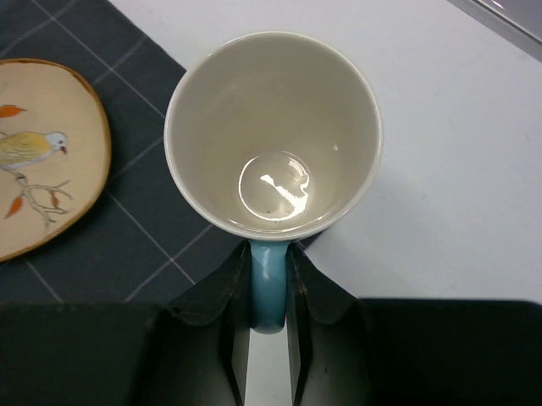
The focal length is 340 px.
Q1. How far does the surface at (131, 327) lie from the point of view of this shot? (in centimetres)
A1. It's roughly 3.2 cm from the lens.

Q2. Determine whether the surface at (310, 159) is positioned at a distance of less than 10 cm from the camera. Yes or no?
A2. no

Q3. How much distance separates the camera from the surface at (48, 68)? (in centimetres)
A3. Maybe 32.0 cm.

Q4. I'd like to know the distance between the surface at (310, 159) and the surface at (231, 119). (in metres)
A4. Approximately 0.045 m.

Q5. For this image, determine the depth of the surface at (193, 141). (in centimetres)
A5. Roughly 13.8 cm.

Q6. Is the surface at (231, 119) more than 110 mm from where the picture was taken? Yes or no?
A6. yes

